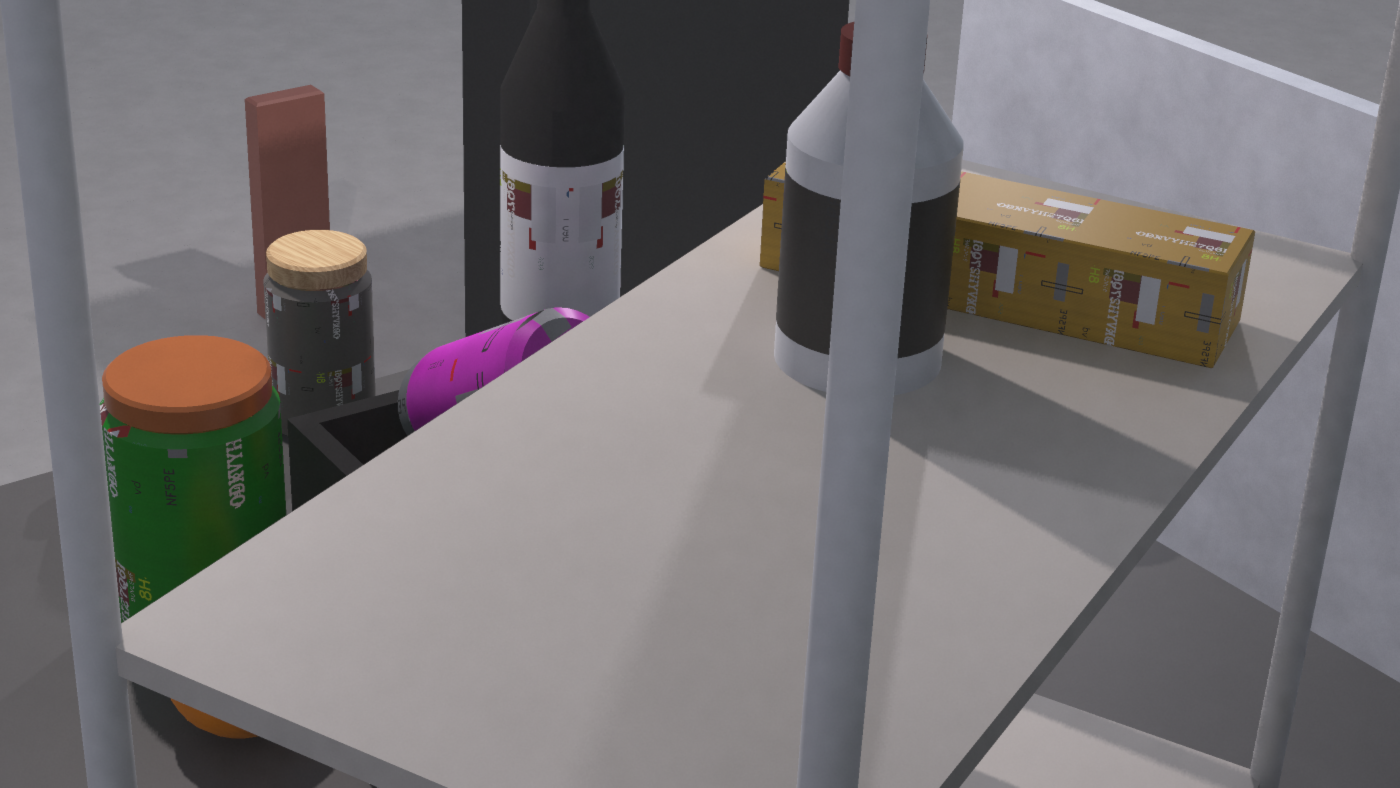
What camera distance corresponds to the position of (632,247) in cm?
290.2

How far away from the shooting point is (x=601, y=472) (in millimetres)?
736

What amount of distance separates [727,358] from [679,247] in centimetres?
214.6

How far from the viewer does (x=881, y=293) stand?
0.448 metres

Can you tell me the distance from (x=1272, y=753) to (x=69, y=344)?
0.653m

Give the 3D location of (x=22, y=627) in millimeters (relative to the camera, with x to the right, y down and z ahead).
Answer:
(-350, 121, 1133)

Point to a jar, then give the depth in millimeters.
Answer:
(188, 459), 1053 millimeters

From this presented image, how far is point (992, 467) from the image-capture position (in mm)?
750

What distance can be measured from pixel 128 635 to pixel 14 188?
3.272 metres

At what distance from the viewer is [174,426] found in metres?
1.048

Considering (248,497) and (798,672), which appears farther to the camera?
(248,497)

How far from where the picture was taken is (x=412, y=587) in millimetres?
669

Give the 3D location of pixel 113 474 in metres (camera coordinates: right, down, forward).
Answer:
(-0.287, 0.039, 1.073)

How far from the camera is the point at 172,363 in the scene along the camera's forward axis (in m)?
1.085

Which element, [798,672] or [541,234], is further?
[541,234]

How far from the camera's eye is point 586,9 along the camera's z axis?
1.308 m

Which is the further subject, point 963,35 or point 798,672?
point 963,35

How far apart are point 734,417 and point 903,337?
0.068 m
